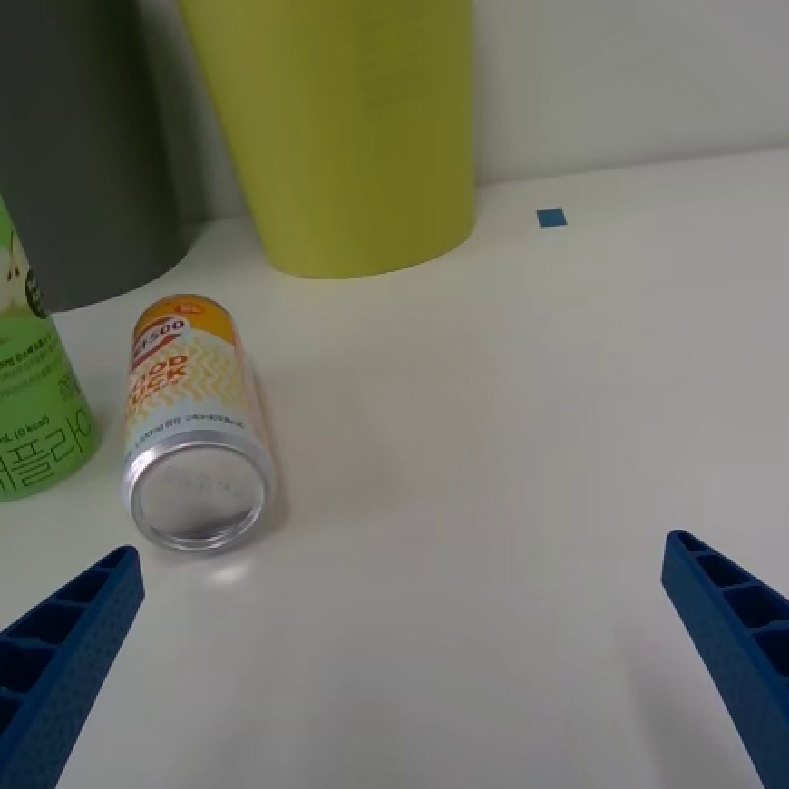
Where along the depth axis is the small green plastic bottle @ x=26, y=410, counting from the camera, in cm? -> 29.2 centimetres
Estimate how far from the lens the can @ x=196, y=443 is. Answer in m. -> 0.236 metres
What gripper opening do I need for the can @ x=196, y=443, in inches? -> 1.9 inches
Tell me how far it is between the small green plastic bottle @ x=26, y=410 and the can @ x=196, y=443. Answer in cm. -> 10.4 centimetres
